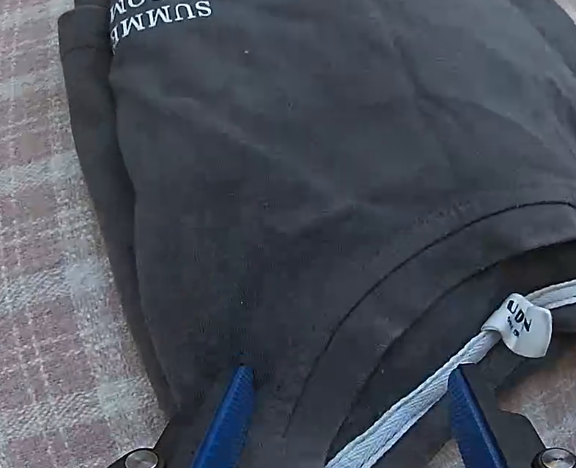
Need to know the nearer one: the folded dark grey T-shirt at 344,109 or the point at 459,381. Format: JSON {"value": "point at 459,381"}
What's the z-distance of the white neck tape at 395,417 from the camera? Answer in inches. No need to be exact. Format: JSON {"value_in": 4}
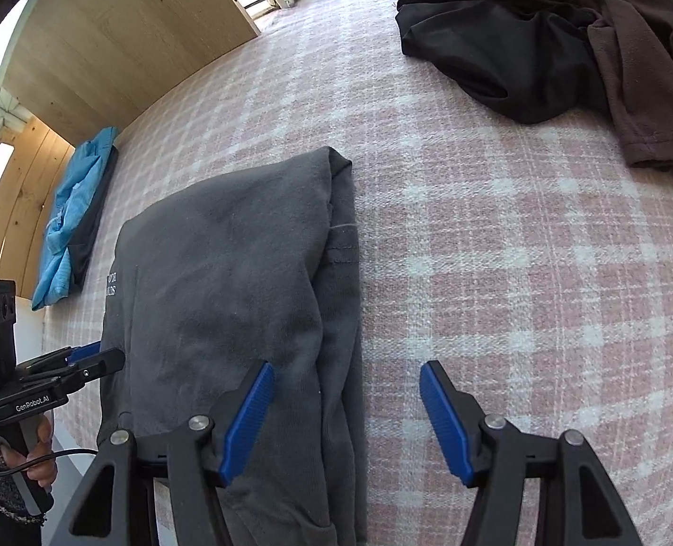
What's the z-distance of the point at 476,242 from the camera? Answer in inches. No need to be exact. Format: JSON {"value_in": 5}
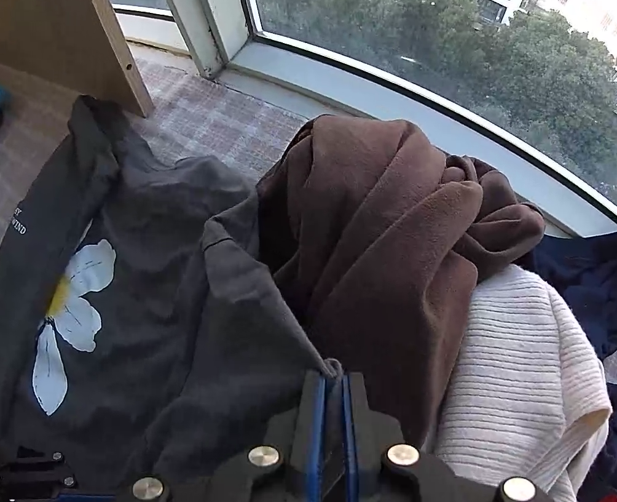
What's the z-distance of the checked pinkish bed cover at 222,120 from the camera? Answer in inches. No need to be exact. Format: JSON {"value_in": 14}
